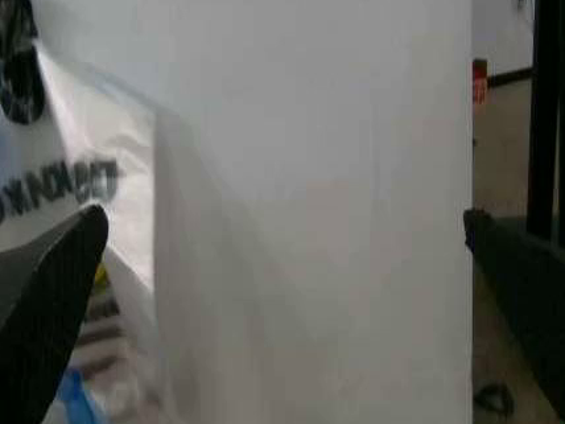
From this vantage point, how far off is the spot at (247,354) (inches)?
About 22.5 in
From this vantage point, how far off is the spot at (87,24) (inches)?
About 17.9 in
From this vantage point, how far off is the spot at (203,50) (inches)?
About 18.8 in
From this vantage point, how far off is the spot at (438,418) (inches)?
About 25.1 in
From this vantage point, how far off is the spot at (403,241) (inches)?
About 22.3 in
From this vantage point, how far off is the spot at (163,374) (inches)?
About 17.3 in
